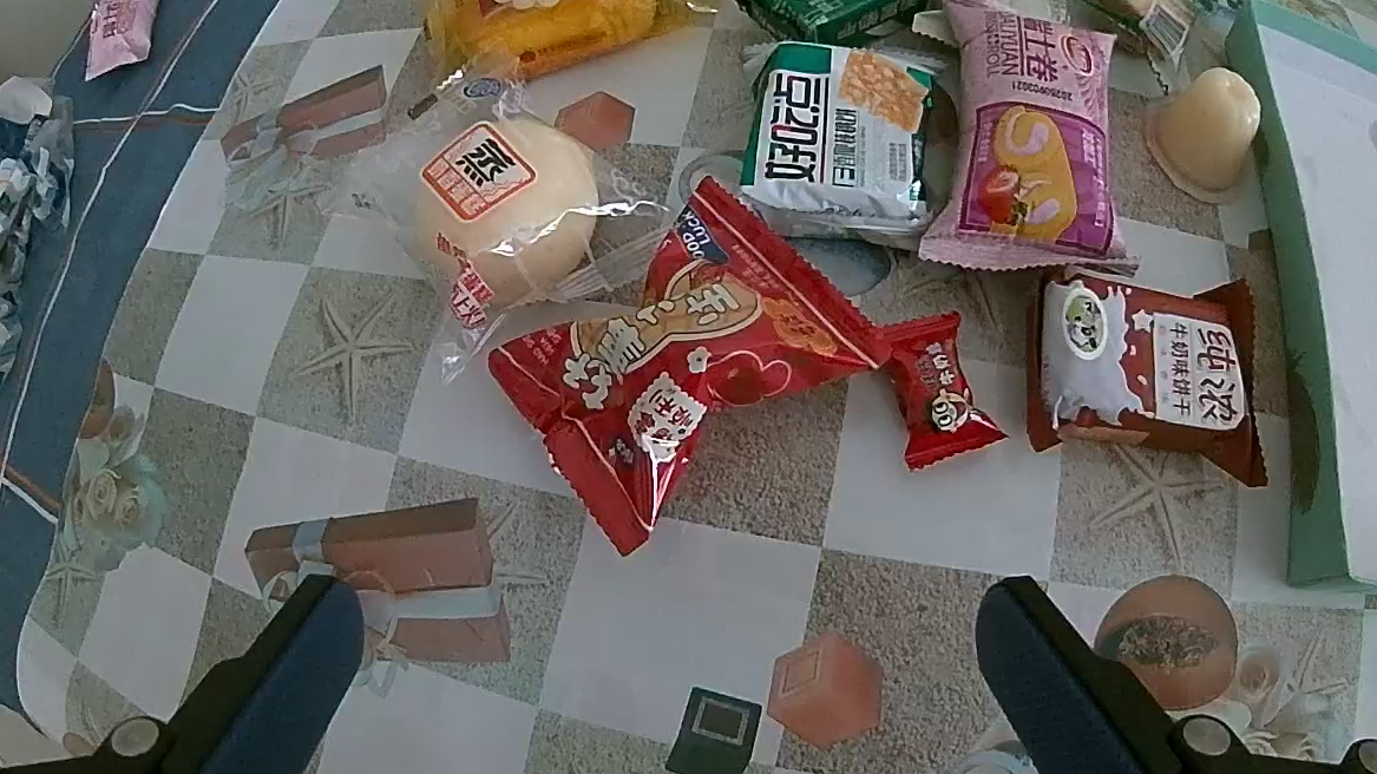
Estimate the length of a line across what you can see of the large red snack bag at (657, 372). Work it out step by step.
Physical size ≈ 8.8 cm
Opposite edges: (550, 453), (806, 262)
Size in pixels = √((806 - 550)² + (453 - 262)²) = 319 px
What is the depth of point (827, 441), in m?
0.206
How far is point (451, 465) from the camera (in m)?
0.222
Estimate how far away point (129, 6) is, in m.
0.336
